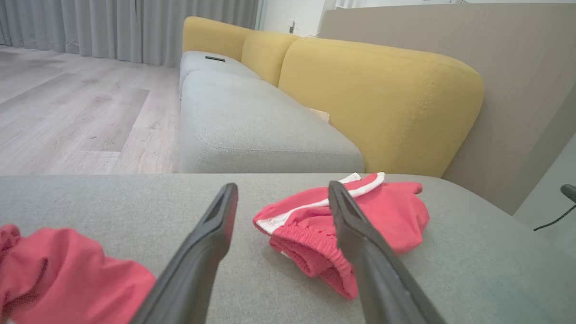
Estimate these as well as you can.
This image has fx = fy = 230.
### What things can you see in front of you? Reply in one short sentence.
I can see red cloth items, a grey sofa with yellow back cushions, grey curtains and a wood-look floor.

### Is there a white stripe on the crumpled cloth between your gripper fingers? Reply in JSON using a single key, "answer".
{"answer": "yes"}

### I'm wondering how far the surface at [40, 260] is from the point at pixel [391, 211]. Measure in cm.
37 centimetres

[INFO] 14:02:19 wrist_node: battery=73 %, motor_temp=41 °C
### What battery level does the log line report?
73 %

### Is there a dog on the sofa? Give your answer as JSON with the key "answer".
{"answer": "no"}

